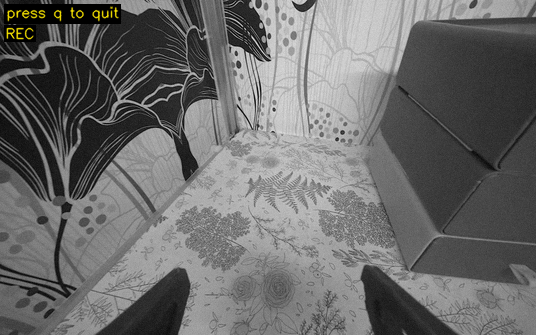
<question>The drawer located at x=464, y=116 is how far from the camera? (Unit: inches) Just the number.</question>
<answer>6.5</answer>
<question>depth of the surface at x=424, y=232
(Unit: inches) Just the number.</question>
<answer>7.9</answer>
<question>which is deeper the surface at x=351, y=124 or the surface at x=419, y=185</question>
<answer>surface at x=351, y=124</answer>
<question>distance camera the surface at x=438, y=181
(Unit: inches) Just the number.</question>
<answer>7.5</answer>
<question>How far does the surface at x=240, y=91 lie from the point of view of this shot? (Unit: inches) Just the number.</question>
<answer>20.1</answer>
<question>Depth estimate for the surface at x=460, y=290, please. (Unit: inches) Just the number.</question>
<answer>8.3</answer>
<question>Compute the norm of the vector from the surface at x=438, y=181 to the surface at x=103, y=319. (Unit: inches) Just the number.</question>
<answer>14.9</answer>
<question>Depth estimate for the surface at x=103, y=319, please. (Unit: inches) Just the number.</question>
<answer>8.0</answer>
